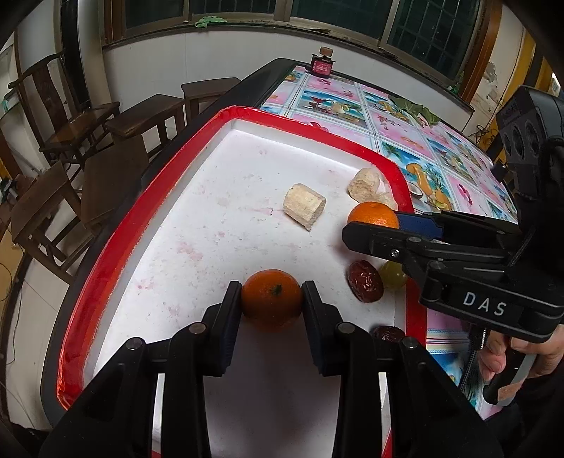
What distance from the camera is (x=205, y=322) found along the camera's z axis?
0.086 metres

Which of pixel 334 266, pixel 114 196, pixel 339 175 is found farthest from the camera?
pixel 114 196

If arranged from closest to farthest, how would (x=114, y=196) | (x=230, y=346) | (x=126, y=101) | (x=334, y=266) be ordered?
(x=230, y=346), (x=334, y=266), (x=114, y=196), (x=126, y=101)

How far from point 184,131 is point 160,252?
17.2cm

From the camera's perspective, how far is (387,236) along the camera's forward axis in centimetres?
10.5

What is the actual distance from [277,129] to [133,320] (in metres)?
0.220

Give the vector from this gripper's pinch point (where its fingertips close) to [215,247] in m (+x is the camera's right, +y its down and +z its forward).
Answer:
(-0.038, -0.024, 0.016)

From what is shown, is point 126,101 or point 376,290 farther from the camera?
point 126,101

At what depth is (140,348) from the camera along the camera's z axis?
0.061 meters

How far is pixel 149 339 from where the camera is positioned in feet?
0.344

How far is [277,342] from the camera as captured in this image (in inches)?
4.65

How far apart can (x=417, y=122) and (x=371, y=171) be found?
42.1cm

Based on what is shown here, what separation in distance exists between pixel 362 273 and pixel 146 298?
0.143 metres

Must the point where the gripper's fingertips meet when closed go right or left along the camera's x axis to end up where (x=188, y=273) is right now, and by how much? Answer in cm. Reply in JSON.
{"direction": "left", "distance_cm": 5.4}

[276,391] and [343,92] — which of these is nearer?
[276,391]

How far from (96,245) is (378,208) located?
8.57 inches

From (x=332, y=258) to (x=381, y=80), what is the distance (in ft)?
4.439

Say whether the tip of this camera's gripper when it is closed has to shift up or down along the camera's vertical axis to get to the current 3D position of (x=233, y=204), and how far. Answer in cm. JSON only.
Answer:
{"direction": "up", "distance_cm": 5.6}

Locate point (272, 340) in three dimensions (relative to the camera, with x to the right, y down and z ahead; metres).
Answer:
(0.001, 0.065, 0.119)

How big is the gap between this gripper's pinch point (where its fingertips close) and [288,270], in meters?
0.021

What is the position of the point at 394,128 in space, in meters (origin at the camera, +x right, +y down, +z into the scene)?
(0.240, -0.200, 0.340)

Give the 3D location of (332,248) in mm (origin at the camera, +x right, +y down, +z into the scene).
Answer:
(47, 13, 161)

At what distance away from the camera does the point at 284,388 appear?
0.103 m

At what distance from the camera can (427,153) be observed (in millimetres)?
311

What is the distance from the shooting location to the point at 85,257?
0.128 metres

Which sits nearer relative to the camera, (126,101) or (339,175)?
(339,175)

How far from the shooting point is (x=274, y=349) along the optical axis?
116 mm
